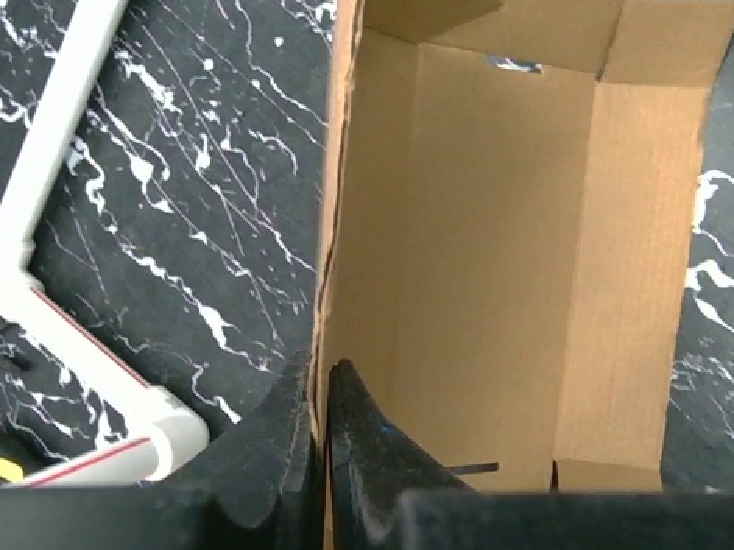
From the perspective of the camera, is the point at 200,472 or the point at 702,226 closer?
the point at 200,472

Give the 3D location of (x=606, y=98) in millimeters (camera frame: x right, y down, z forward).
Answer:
(105, -77, 301)

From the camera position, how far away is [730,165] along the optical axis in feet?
0.979

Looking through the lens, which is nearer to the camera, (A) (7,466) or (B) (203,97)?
(B) (203,97)

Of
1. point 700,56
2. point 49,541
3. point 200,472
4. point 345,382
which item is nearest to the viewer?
point 49,541

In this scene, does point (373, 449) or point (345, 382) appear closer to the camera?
point (373, 449)

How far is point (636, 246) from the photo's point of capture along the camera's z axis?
0.996ft

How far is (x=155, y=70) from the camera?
1.360ft

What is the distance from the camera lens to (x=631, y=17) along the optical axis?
0.276 metres

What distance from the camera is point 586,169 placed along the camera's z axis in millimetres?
303

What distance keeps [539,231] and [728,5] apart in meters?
0.118

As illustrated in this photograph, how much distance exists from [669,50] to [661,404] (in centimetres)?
15.4

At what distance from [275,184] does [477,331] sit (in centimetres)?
16.1

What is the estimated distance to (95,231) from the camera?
0.442m

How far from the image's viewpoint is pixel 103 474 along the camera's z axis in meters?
0.334

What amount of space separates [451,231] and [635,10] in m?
0.114

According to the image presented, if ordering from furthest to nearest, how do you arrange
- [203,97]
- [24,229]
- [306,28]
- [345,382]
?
[24,229], [203,97], [306,28], [345,382]

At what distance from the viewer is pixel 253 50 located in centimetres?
38.7

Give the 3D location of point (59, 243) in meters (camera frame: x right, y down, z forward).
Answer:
(-0.213, -0.022, 0.456)

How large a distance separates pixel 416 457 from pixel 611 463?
256 mm

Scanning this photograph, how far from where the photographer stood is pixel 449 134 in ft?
0.895

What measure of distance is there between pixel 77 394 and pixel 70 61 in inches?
8.80

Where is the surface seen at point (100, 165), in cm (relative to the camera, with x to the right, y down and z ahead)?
(-17.6, -7.2, 43.8)
